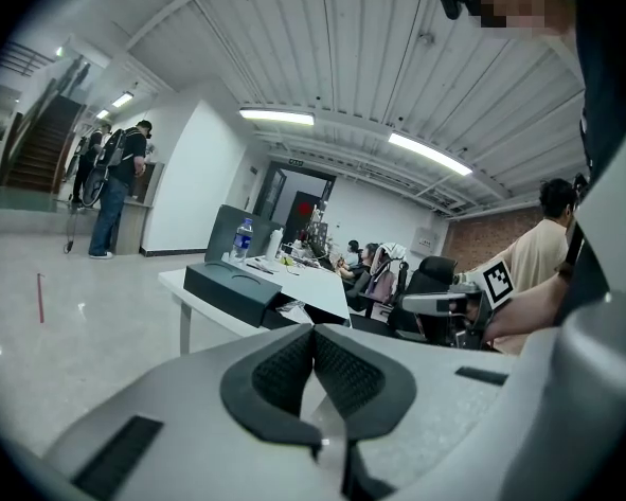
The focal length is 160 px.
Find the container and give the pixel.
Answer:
(292, 316)

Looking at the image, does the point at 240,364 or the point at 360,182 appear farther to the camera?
the point at 360,182

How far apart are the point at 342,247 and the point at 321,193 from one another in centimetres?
150.2

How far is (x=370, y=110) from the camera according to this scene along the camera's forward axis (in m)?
1.713

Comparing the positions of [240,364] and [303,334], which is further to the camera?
[303,334]

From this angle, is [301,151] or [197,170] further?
[301,151]

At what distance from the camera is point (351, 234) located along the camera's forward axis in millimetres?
3888

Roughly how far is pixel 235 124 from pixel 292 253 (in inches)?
109.24

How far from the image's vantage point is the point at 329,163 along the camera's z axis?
352.7cm

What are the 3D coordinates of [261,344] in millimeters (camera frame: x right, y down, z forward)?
(-26, 48, 72)

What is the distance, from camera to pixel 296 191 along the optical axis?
410.1cm

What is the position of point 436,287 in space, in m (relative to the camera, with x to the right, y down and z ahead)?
(0.904, 0.273, 0.982)

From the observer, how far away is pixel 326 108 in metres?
1.936

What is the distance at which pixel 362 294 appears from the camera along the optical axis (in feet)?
4.256

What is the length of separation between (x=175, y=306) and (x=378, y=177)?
405.6 centimetres

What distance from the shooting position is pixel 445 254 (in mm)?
3245

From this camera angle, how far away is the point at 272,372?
6.3 centimetres

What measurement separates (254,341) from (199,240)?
3342 mm
